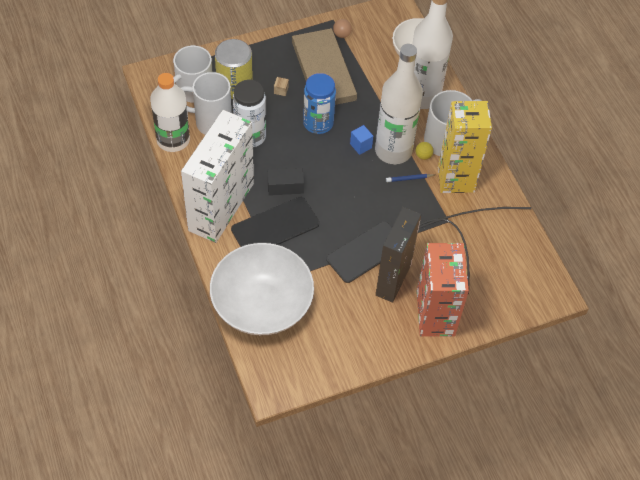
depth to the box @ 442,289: 1.94 m
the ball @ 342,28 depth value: 2.43 m
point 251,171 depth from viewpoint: 2.20 m
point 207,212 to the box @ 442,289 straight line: 0.46 m
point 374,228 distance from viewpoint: 2.20 m
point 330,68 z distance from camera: 2.38 m
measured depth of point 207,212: 2.09 m
